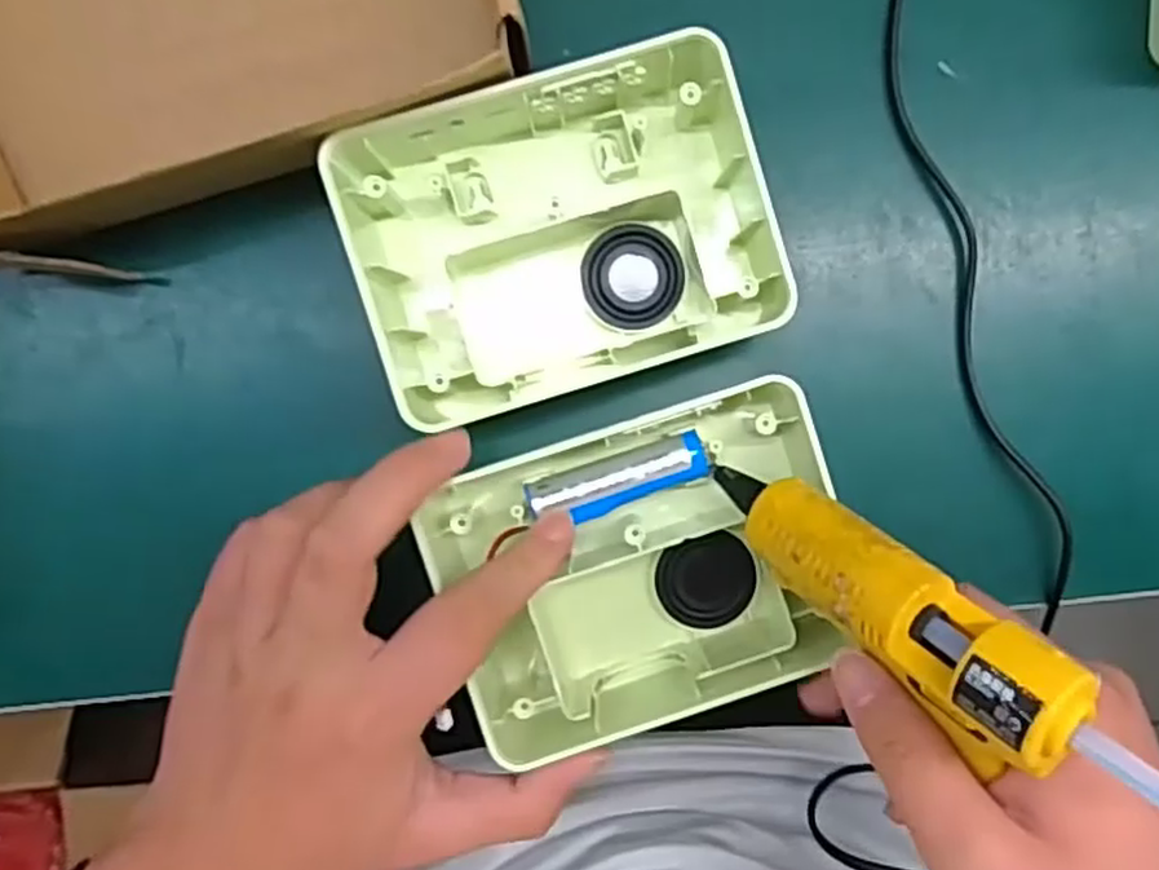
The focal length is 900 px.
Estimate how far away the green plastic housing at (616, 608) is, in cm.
33.4
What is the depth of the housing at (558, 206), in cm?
32.2
